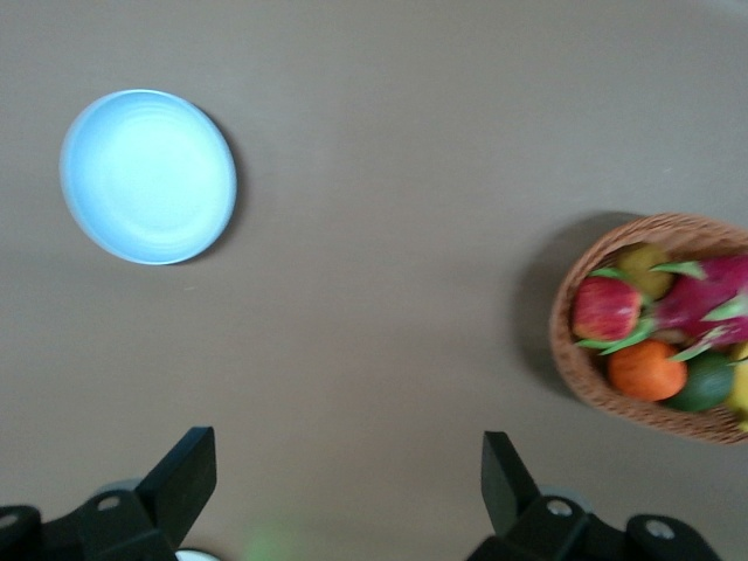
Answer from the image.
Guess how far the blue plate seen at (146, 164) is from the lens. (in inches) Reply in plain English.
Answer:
Seen from the camera, the blue plate seen at (146, 164) lies at a depth of 21.0in.
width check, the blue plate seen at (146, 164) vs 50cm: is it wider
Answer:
No.
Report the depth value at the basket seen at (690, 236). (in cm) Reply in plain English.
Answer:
The basket seen at (690, 236) is at a depth of 49.8cm.
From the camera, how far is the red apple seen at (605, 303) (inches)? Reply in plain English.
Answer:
Along the camera's viewing axis, the red apple seen at (605, 303) is 18.6in out.
